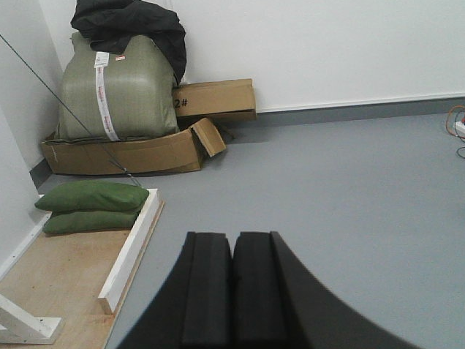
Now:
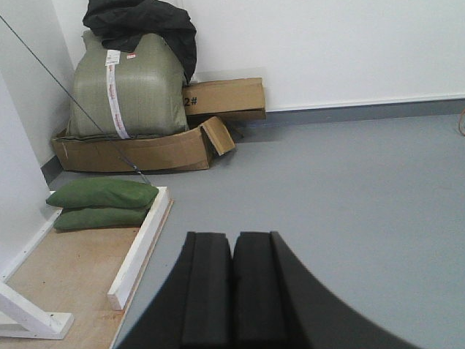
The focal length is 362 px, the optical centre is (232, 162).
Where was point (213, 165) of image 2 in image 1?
[204, 167]
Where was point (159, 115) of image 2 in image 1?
[148, 117]
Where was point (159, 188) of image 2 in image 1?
[150, 190]
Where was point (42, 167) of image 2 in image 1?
[30, 171]
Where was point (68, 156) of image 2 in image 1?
[57, 159]
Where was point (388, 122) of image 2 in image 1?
[377, 122]
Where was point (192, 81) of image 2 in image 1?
[182, 83]
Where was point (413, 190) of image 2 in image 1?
[402, 189]
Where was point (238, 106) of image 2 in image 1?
[229, 107]
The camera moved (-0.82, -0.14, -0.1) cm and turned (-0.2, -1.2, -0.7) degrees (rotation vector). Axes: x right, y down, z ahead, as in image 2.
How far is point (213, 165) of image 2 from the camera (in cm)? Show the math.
In image 1: (204, 167)
Lens distortion: small
With the camera's turn undone = (204, 167) rotated by (0.2, 1.2, 0.7) degrees = (212, 165)
Shift in x = 212 - 213 = -1 px, too small to triangulate
Estimated depth: about 208.4 cm
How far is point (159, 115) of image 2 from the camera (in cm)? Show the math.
In image 1: (148, 117)
Lens distortion: small
With the camera's turn undone = (148, 117) rotated by (0.2, 1.2, 0.7) degrees = (156, 115)
Shift in x = 156 - 159 = -3 px, too small to triangulate
Estimated depth: about 186.5 cm
